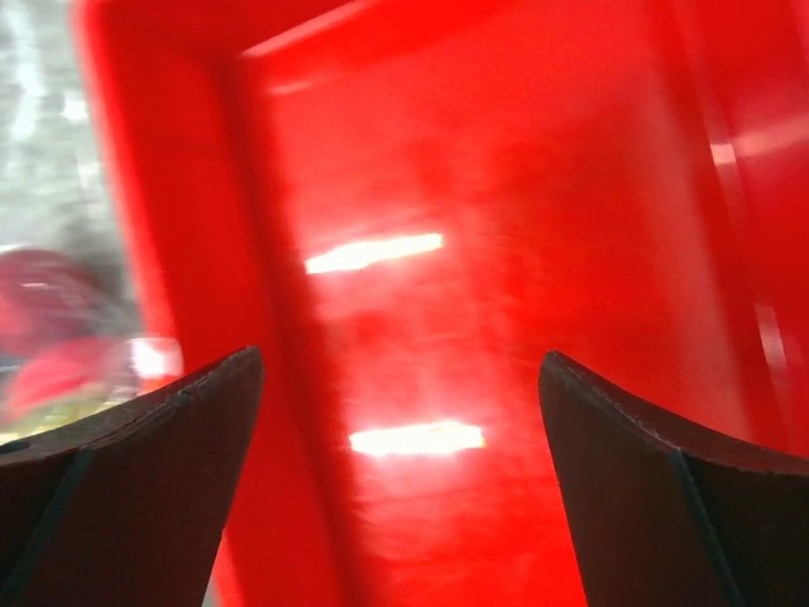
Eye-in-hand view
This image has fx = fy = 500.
Q: The red tray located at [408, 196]: how far in front of the fingers, along the direction the hand points?
a: 12 inches
b: 5 inches
c: 3 inches
A: b
